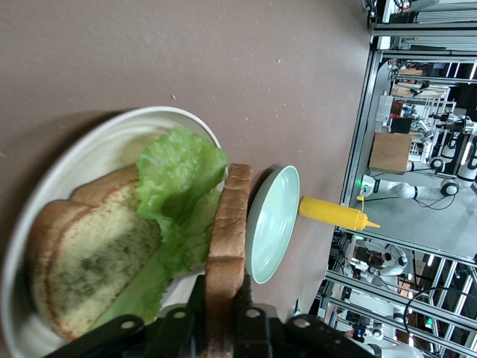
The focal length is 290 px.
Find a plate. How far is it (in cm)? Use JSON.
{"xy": [272, 214], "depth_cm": 51.5}
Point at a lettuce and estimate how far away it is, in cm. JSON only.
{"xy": [181, 167], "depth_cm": 22.2}
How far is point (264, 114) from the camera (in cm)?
40.2
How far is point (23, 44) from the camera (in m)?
0.14
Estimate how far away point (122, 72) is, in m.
0.19
